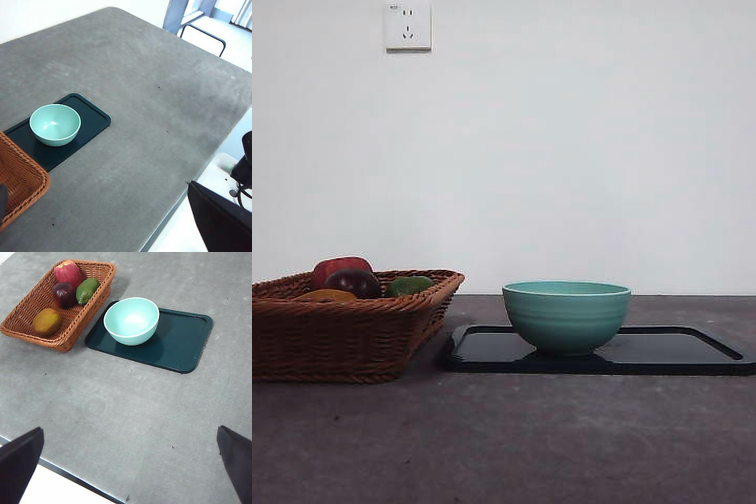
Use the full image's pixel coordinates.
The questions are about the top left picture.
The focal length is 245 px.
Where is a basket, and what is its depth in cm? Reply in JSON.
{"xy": [26, 172], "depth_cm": 51.1}
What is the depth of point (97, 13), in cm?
114.3
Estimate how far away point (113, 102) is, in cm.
75.0
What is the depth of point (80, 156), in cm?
60.3
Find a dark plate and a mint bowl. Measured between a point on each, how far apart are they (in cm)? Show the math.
Dark plate: pixel (90, 116), depth ~ 69.7 cm
Mint bowl: pixel (55, 125), depth ~ 65.3 cm
Difference across the image ~ 9.4 cm
Depth difference = 69.7 - 65.3 = 4.4 cm
Straight-line distance = sqrt(difference across the image**2 + depth difference**2) = sqrt(9.4**2 + 4.4**2) = 10.4 cm
